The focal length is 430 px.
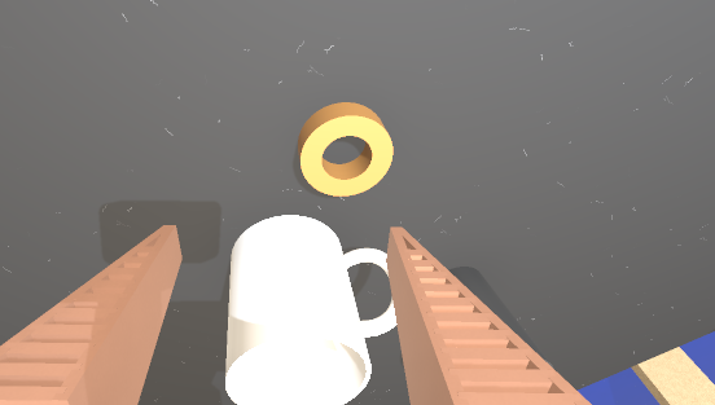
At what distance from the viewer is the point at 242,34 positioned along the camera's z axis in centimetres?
23.1

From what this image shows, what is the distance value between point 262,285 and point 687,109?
31.4 cm

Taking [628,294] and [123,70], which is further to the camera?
[628,294]

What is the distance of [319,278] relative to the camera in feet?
0.889

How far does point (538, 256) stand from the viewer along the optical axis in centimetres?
39.6

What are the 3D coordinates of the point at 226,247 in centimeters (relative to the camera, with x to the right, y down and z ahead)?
(-10.1, 3.5, 31.9)

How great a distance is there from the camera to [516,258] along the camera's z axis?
39.1cm

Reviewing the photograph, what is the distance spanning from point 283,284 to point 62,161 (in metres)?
0.158

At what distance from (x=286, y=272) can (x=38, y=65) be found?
0.600 feet

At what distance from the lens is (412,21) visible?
248 mm

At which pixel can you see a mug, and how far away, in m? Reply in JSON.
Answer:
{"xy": [297, 302], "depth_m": 0.250}

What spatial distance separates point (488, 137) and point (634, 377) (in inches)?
105.48

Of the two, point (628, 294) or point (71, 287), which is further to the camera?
point (628, 294)

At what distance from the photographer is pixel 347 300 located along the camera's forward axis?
0.276 meters

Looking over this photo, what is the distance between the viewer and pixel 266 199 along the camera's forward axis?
0.987 feet

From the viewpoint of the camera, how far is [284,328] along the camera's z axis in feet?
0.775

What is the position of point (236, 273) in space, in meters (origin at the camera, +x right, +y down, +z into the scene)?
(-0.084, 0.049, 0.290)
